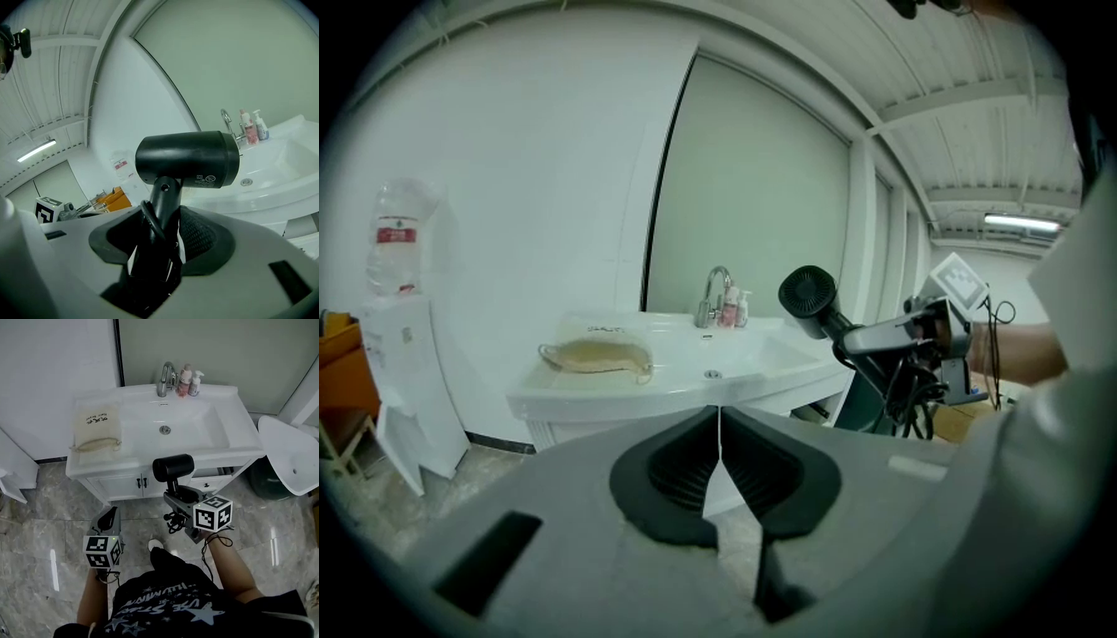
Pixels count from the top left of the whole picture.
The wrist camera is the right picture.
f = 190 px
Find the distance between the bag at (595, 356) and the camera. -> 0.371 m
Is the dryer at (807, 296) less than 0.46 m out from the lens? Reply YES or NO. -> YES
